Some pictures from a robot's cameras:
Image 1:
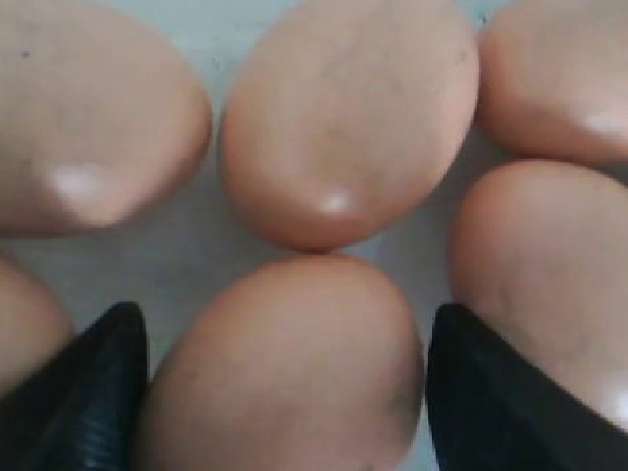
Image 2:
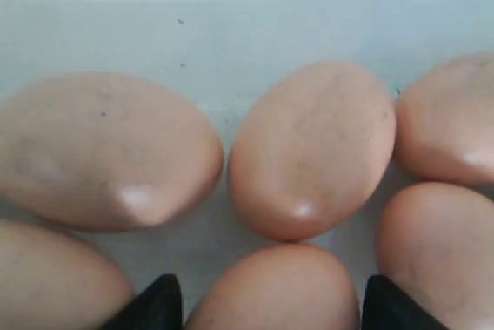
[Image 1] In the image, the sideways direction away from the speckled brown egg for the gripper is left.
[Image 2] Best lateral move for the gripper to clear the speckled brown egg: left.
